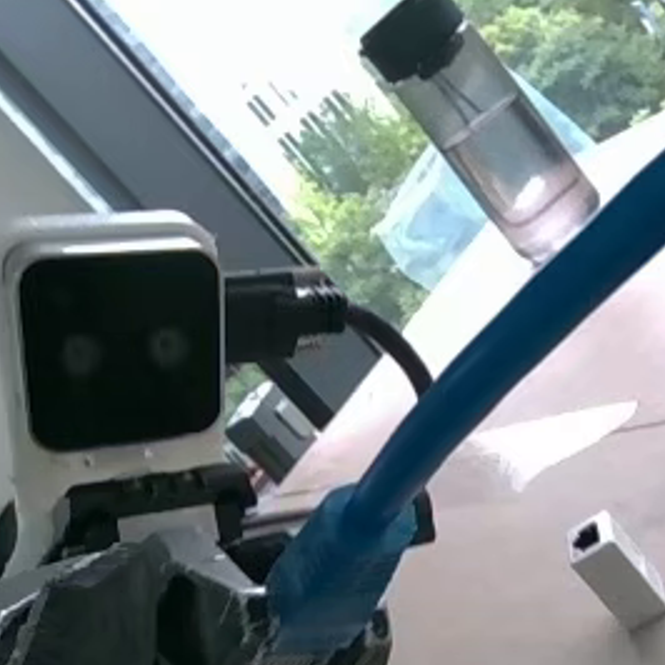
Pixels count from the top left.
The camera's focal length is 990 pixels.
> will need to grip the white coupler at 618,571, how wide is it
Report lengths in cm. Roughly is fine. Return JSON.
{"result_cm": 2}
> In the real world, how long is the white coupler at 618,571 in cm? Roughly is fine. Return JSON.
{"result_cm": 4}
